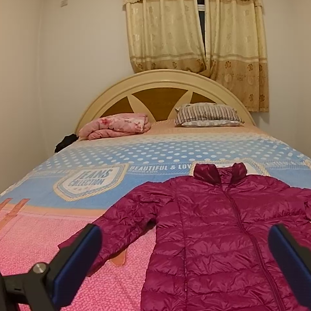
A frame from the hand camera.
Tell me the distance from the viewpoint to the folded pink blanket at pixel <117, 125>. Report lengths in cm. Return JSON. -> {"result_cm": 152.9}
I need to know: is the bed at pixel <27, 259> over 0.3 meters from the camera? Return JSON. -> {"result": true}
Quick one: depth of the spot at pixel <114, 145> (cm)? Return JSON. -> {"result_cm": 132.1}
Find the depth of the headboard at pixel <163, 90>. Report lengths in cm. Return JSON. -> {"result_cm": 192.1}
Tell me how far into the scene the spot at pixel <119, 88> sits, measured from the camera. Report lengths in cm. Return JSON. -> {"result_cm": 194.7}
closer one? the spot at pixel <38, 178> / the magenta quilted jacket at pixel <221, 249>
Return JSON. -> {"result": "magenta quilted jacket at pixel <221, 249>"}
